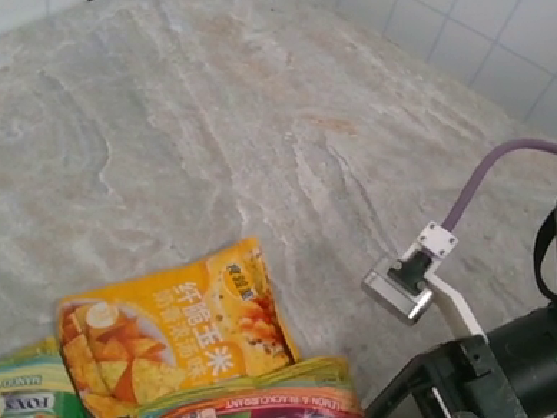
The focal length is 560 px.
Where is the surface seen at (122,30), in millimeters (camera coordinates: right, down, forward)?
(-163, -185, 601)

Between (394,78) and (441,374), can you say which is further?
(394,78)

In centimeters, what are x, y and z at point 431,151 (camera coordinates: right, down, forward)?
(15.2, -5.7, 56.1)

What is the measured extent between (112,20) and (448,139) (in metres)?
0.375

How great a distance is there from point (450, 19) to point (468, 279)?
1.230ft

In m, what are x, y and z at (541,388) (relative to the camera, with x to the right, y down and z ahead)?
(0.139, 0.095, 0.286)

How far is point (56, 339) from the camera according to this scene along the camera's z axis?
36.5 centimetres

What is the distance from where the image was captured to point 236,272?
1.308 ft

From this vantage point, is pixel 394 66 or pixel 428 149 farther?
pixel 394 66

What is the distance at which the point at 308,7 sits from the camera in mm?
698

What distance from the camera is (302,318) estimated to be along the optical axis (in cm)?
41.0

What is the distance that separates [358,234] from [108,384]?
23.5 centimetres

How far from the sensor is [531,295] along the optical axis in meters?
0.461

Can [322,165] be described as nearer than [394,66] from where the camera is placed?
Yes

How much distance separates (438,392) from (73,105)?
0.400 metres

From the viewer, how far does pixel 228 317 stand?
1.214 ft

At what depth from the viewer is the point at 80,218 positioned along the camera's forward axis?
435 millimetres

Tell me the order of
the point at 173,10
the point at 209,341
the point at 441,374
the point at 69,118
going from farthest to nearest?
the point at 173,10 → the point at 69,118 → the point at 209,341 → the point at 441,374

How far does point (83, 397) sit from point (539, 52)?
597 millimetres

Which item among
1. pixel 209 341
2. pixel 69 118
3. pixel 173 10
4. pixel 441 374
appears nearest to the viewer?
pixel 441 374

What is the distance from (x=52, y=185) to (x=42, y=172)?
0.055 ft

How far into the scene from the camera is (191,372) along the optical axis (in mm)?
341

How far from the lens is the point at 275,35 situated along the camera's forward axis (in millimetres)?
646
